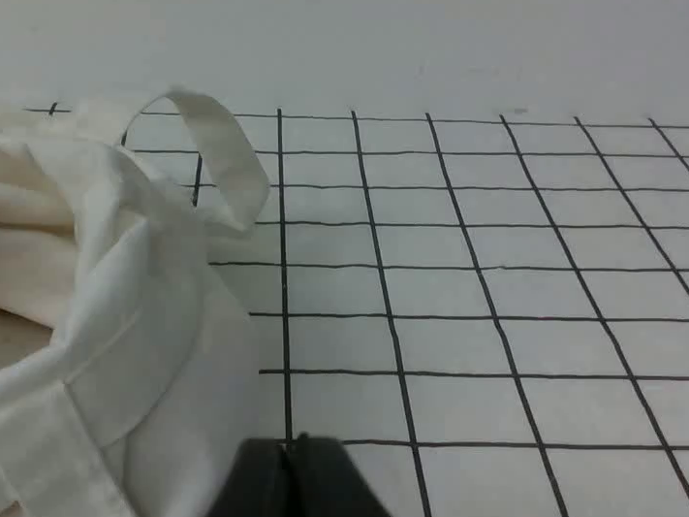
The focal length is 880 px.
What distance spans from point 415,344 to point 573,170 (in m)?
0.20

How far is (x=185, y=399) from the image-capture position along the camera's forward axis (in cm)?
26.2

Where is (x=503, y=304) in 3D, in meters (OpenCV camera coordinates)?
(0.074, 0.021, 0.420)

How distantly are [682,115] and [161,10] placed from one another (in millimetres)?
342

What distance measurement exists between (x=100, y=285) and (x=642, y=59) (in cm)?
43.4

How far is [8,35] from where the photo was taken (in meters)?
0.54

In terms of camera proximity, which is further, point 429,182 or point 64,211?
point 429,182

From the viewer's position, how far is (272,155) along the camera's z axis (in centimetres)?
52.7

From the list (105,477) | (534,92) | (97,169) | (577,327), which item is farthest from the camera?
(534,92)

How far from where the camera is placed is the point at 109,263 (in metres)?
0.26

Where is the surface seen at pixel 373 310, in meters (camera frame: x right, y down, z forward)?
(0.013, 0.024, 0.408)

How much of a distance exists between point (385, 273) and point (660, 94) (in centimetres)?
26.3

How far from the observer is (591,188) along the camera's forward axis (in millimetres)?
517

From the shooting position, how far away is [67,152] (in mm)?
314

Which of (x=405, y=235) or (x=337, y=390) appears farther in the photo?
(x=405, y=235)

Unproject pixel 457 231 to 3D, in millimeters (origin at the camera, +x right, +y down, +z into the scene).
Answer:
(59, -14, 470)

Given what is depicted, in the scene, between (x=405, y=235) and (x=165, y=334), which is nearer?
(x=165, y=334)

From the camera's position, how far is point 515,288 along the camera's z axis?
0.43 meters

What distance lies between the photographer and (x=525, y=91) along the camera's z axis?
584 mm

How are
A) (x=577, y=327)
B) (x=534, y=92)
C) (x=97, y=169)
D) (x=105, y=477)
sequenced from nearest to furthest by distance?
(x=105, y=477)
(x=97, y=169)
(x=577, y=327)
(x=534, y=92)

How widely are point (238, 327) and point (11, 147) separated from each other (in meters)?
0.11

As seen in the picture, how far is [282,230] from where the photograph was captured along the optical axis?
46.1 cm

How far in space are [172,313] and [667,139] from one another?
16.16 inches
